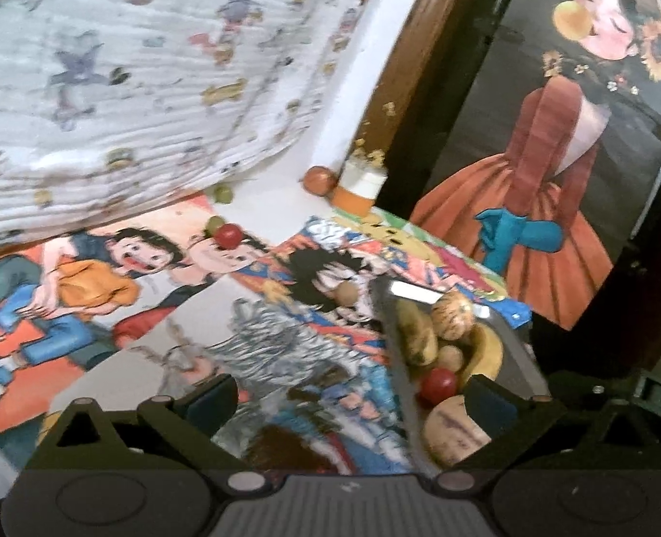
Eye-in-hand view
(1) What distance is there between the spot at pixel [194, 201] and the spot at pixel [443, 300] (cm)?
Solution: 32.2 centimeters.
(2) In terms of depth, which comes first from the camera: the spot at pixel [443, 300] or the spot at pixel [457, 435]?
Solution: The spot at pixel [457, 435].
(3) Could you figure out which of the spot at pixel [119, 103] and the spot at pixel [132, 424] is farther away?
Solution: The spot at pixel [119, 103].
(4) Of the spot at pixel [194, 201] and the spot at pixel [318, 413], which sits deeper in the scene?
Solution: The spot at pixel [194, 201].
